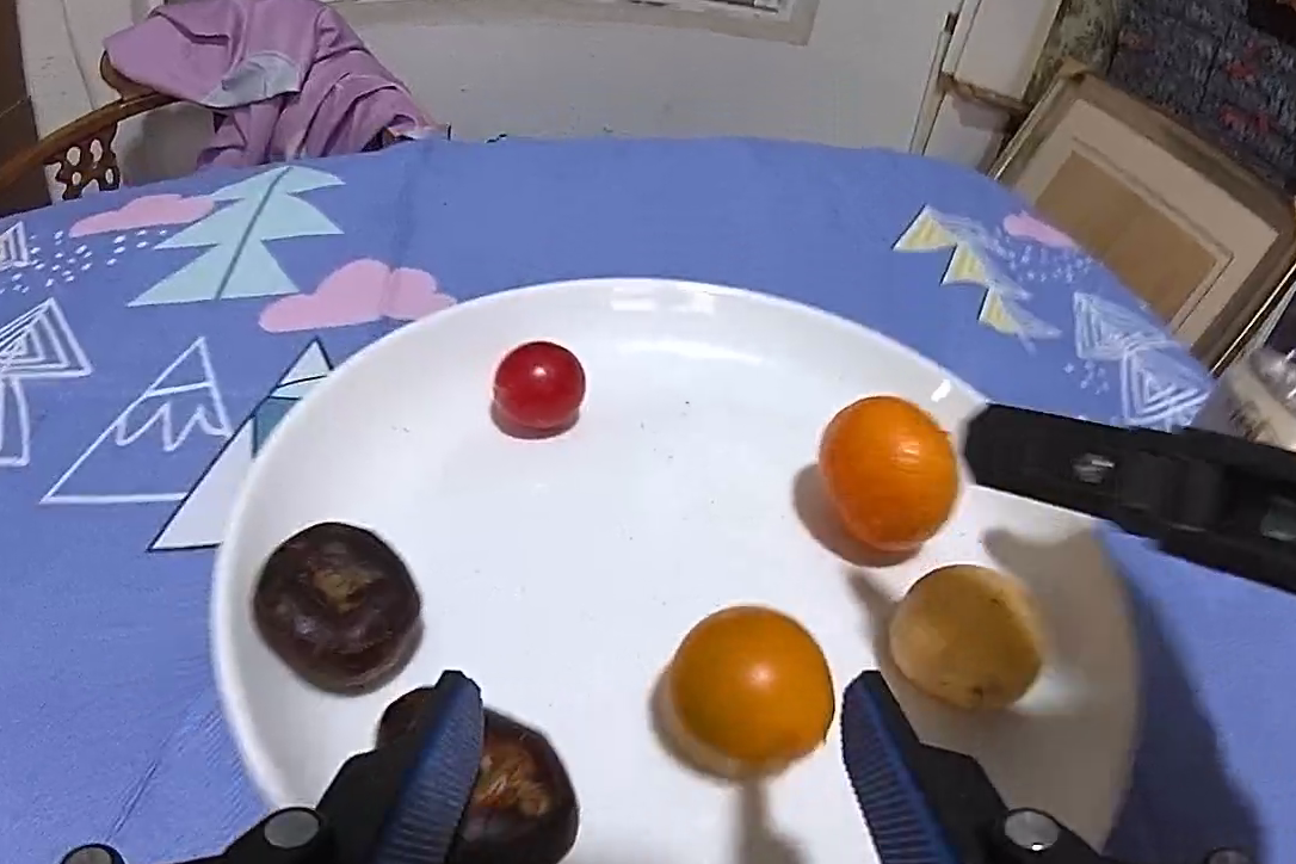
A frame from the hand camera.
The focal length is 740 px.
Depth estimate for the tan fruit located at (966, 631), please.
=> 6.9 inches
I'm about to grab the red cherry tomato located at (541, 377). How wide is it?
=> 1.2 inches
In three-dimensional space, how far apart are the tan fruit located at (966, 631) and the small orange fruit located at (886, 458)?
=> 2.1 inches
